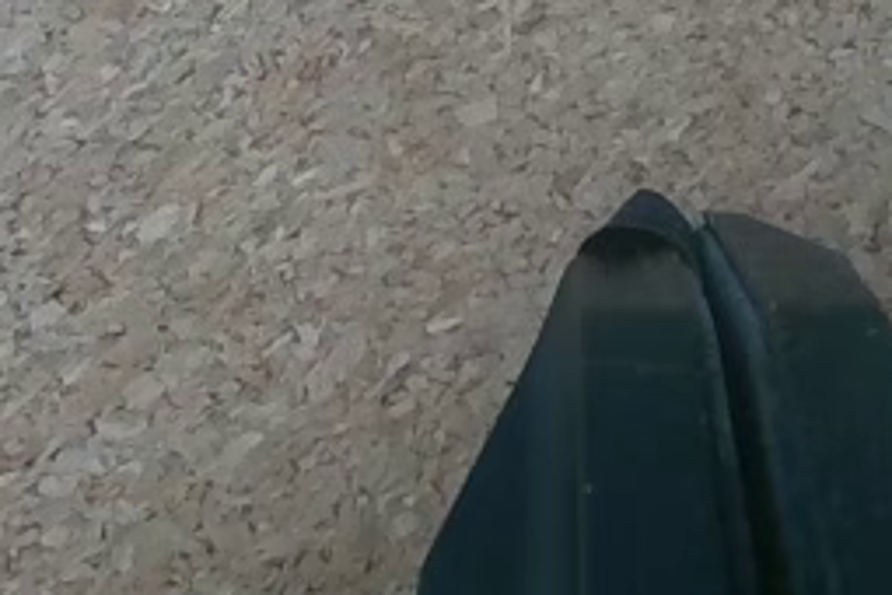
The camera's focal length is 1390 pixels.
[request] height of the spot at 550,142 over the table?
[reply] approximately 0.0 centimetres
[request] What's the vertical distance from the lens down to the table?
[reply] approximately 9.4 centimetres
